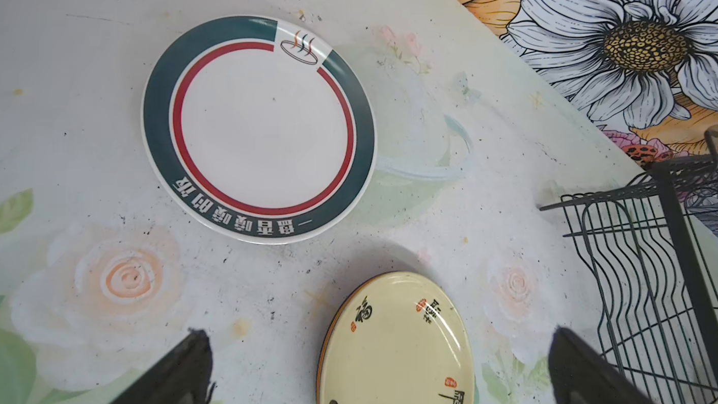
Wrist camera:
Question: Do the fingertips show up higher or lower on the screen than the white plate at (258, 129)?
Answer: The fingertips are lower in the image.

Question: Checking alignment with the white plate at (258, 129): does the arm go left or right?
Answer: From what I can see, left.

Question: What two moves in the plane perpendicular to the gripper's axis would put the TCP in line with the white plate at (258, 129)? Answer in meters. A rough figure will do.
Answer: Move the gripper 0.10m left and 0.02m down.

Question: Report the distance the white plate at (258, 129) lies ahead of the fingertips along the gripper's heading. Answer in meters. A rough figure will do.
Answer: 0.20m more.

